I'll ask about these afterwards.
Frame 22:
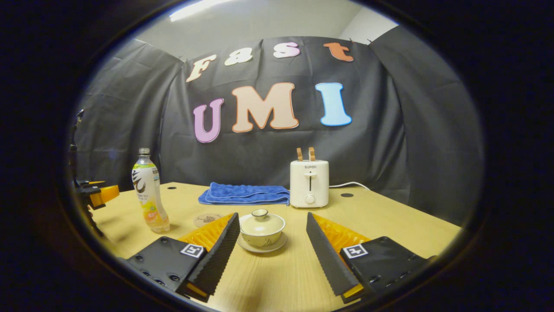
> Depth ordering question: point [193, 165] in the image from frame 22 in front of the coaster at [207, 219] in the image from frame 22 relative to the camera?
No.
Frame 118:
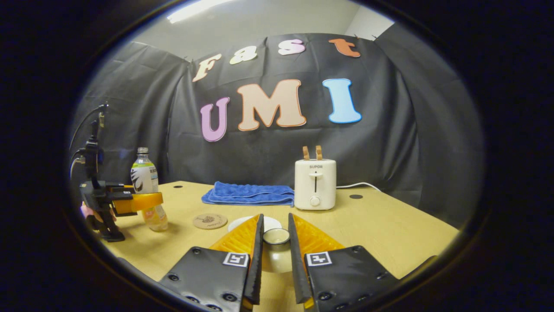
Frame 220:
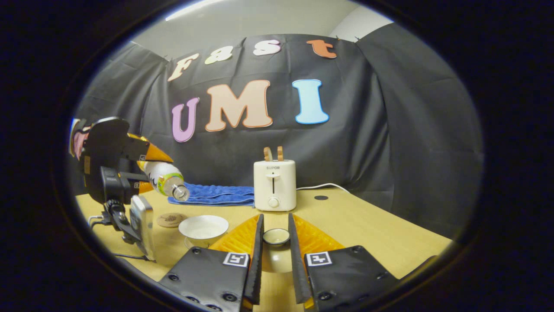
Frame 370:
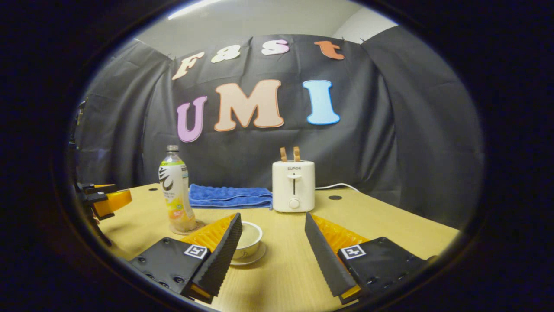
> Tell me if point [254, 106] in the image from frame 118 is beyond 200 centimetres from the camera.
No.
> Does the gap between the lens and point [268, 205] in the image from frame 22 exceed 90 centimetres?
No.
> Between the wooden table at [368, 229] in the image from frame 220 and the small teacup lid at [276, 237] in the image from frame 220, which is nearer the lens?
The small teacup lid.
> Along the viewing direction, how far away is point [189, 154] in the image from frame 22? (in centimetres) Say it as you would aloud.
Eighty-eight centimetres.
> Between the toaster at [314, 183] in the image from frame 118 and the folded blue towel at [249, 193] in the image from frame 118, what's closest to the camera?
The toaster.
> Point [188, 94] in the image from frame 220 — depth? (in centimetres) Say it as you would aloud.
Seventy-six centimetres.
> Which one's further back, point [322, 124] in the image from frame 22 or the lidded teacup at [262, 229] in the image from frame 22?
Point [322, 124] in the image from frame 22.
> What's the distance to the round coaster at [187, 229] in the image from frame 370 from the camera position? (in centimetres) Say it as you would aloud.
Twenty-four centimetres.
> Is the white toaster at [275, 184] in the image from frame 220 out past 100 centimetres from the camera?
No.
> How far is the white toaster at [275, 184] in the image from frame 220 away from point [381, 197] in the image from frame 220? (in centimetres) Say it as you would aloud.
Seventy-three centimetres.
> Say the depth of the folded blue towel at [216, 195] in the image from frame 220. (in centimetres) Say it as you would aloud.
Fifty-one centimetres.
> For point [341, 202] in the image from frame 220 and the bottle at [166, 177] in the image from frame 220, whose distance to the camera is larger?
Point [341, 202] in the image from frame 220.
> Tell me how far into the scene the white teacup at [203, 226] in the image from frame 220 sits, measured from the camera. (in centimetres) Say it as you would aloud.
Twenty centimetres.
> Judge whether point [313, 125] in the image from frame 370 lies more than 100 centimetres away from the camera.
No.
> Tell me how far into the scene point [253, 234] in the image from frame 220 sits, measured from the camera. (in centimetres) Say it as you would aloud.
Ten centimetres.
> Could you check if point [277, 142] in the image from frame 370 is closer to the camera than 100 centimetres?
Yes.
